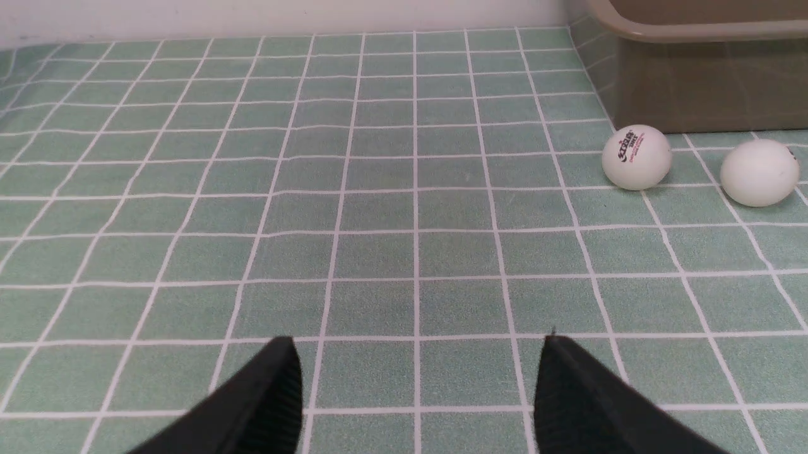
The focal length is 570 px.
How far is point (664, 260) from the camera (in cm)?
31.6
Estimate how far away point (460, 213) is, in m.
0.35
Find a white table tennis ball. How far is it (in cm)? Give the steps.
Location: (761, 164)
Edge pixels: (760, 139), (760, 206)
Apparent size = 206 - 139 = 67 px
Actual size ≈ 3.9 cm
Distance = focal length × actual size / apparent size = 570 × 3.9 / 67 = 33.2 cm
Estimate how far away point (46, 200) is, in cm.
36.7
